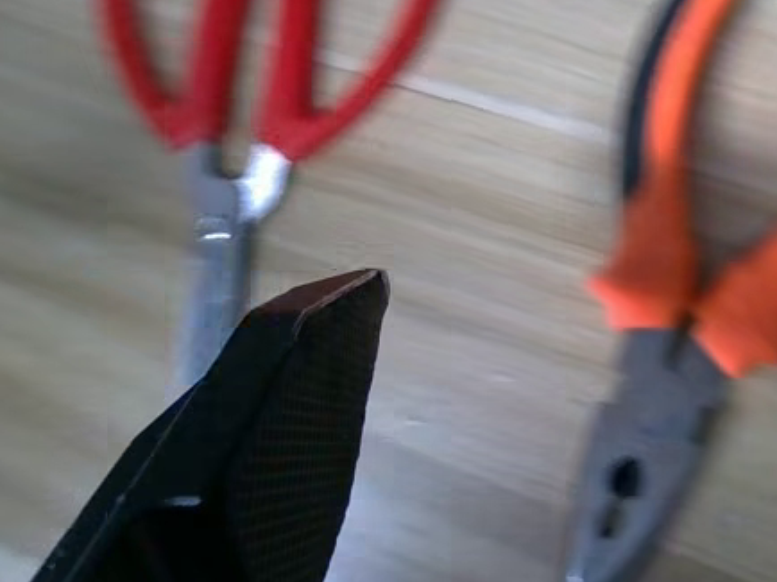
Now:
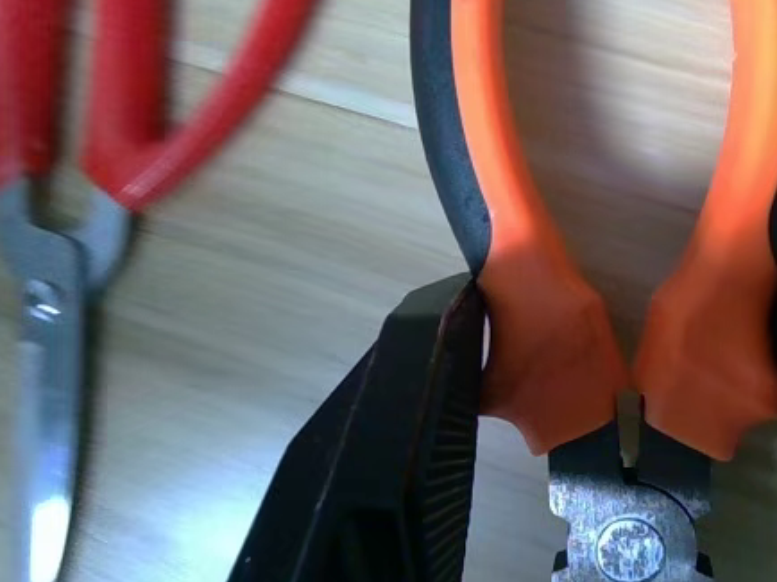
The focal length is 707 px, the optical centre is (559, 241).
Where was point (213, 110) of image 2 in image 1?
[352, 98]
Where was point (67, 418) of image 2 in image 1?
[223, 314]
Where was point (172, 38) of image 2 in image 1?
[322, 48]
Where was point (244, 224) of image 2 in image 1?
[368, 178]
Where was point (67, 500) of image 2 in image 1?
hidden
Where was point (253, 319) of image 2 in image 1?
[371, 246]
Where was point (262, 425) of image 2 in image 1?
hidden
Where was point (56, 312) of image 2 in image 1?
[221, 239]
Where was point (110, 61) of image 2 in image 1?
[279, 61]
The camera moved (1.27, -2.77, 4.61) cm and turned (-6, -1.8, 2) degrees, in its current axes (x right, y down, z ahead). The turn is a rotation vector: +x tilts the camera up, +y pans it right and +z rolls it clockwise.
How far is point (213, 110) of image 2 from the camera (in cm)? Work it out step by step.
Match in image 1: (352, 98)
Lens distortion: small
With the camera's turn undone = (352, 98) rotated by (6, 1.8, -2) degrees = (365, 28)
Parallax in x = 365 - 213 = 152 px
Pixels from centre = 365 - 559 = -194 px
Depth = (focal length × move right - pixels from centre × move ahead) / parallax = (707 × 1.27 - (-194) × 4.61) / 152 = (897.89 - (-894.34)) / 152 = 1792.23 / 152 = 11.8 cm
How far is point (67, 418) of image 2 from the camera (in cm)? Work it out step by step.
Match in image 1: (223, 314)
Lens distortion: too large to triangulate
Depth by eye ≈ 12.1 cm
